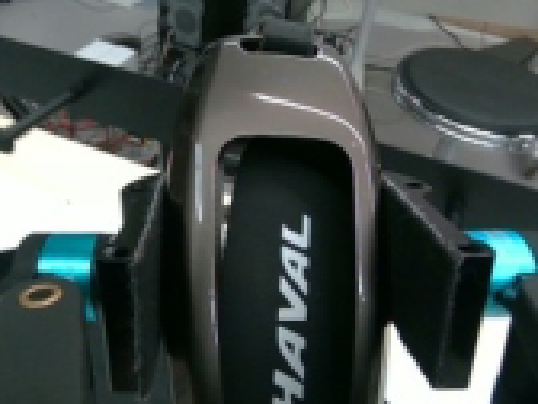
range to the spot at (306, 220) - 9.2 cm
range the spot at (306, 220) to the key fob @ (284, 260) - 0.9 cm
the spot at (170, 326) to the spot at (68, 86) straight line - 11.2 cm
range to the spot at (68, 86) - 16.4 cm
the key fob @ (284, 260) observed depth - 9.1 cm
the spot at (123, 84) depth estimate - 15.7 cm
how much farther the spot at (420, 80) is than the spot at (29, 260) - 88.6 cm
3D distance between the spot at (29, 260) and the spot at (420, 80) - 97.9 cm
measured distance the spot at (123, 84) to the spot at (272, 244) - 9.5 cm
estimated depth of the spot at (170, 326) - 9.0 cm
